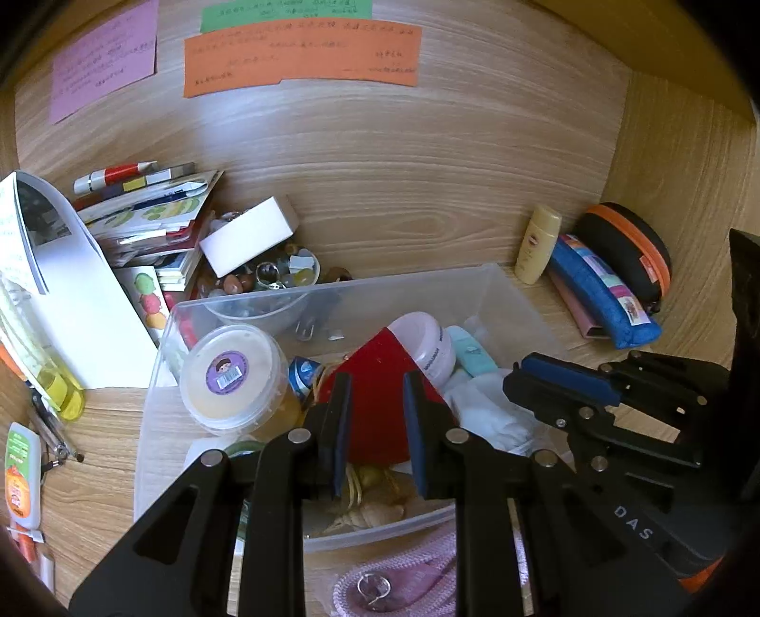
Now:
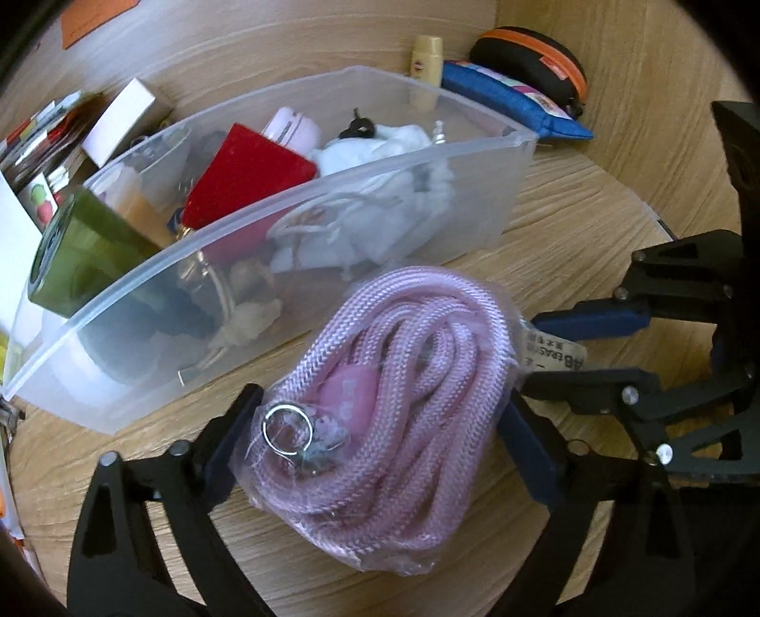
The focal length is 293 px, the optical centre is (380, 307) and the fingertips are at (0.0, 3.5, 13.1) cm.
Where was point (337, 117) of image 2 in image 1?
[458, 309]
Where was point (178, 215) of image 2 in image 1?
[299, 370]
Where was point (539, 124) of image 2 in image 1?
[622, 338]
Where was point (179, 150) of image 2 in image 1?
[304, 298]
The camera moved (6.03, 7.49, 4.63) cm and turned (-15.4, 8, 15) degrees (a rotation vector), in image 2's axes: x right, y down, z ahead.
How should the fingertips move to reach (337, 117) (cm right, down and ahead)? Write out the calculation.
Match in image 1: (458, 309)
Lens distortion: too large to triangulate
Depth by eye: about 19.9 cm
Right of the camera: about -3.5 cm
Down from the camera: about -15.4 cm
From the fingertips = (right, down, depth) - fingertips = (-3.5, -15.4, 19.9) - (0.0, 3.5, 13.1) = (-3.5, -18.9, 6.8) cm
Between the fingers? no
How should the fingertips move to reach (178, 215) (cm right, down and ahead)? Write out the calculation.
Match in image 1: (299, 370)
Lens distortion: too large to triangulate
Depth by eye: about 16.8 cm
Right of the camera: about -14.7 cm
Down from the camera: about -6.7 cm
From the fingertips = (right, down, depth) - fingertips = (-14.7, -6.7, 16.8) - (0.0, 3.5, 13.1) = (-14.7, -10.2, 3.7) cm
Between the fingers? no
